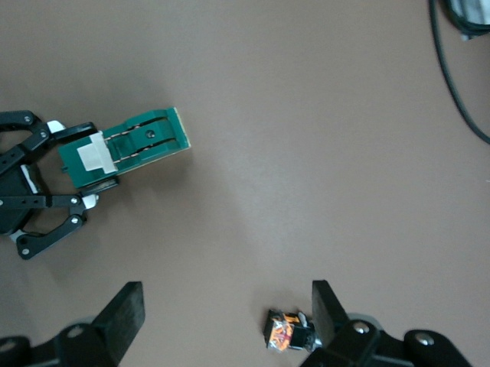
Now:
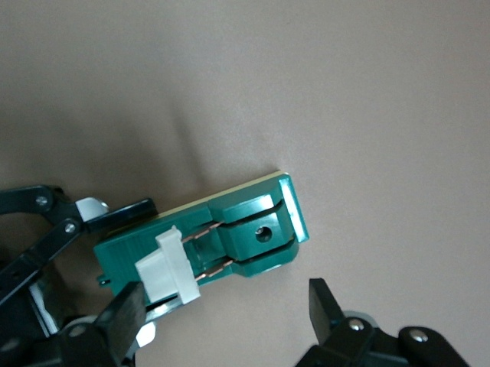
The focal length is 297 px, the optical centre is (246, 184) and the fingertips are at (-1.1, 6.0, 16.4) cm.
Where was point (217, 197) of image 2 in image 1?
[129, 118]
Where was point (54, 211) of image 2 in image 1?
[34, 126]
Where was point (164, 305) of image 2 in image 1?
[105, 183]
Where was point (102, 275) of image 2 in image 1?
[62, 165]
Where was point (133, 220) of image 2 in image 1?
[82, 134]
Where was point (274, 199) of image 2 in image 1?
[156, 114]
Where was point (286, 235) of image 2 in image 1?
[165, 135]
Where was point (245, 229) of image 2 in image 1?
[138, 131]
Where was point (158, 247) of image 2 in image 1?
[90, 140]
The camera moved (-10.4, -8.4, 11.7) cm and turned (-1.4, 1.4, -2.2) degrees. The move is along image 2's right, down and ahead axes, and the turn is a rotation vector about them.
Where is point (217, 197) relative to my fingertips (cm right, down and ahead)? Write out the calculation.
Match in image 1: (129, 118)
Lens distortion: small
Without the rotation = (129, 118) rotated by (1.4, -1.4, 2.2) degrees = (123, 105)
Parallax in x = 123 - 217 = -94 px
Pixels from centre = 123 - 246 = -123 px
Depth = (focal length × move right - pixels from centre × move ahead) / parallax = (297 × (-10.4) - (-123) × 11.7) / (-94) = (-3088.8 - (-1439.1)) / (-94) = -1649.7 / (-94) = 17.6 cm
Right of the camera = (x - centre x) × depth / focal length = (217 - 246) × 17.6 / 297 = -1.7 cm
Down from the camera = (y - centre y) × depth / focal length = (197 - 184) × 17.6 / 297 = 0.8 cm
Offset = (right, down, depth) - fingertips = (-1.7, 0.8, 17.6) - (-1.1, 6.0, 16.4) = (-0.6, -5.2, 1.2) cm
Would closing now pinch that exact spot? no
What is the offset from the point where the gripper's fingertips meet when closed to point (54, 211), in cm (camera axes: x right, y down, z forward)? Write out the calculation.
Match in image 1: (34, 126)
Lens distortion: small
Without the rotation = (34, 126) rotated by (1.4, -1.4, 2.2) degrees = (24, 109)
Parallax in y = 109 - 211 = -102 px
Pixels from centre = 109 - 184 = -75 px
Depth = (focal length × move down - pixels from centre × move ahead) / parallax = (297 × (-8.4) - (-75) × 11.7) / (-102) = (-2494.8 - (-877.5)) / (-102) = -1617.3 / (-102) = 15.9 cm
Right of the camera = (x - centre x) × depth / focal length = (54 - 246) × 15.9 / 297 = -10.3 cm
Down from the camera = (y - centre y) × depth / focal length = (211 - 184) × 15.9 / 297 = 1.4 cm
Offset = (right, down, depth) - fingertips = (-10.3, 1.4, 15.9) - (-1.1, 6.0, 16.4) = (-9.2, -4.6, -0.5) cm
Would closing now pinch that exact spot? no
